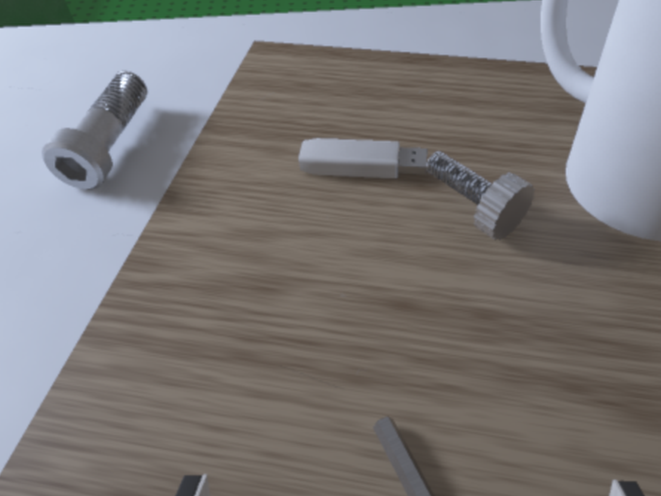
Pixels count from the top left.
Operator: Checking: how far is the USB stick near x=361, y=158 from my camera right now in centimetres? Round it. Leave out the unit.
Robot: 24
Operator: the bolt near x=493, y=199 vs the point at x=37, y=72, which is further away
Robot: point at x=37, y=72
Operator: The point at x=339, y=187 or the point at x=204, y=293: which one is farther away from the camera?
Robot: point at x=339, y=187
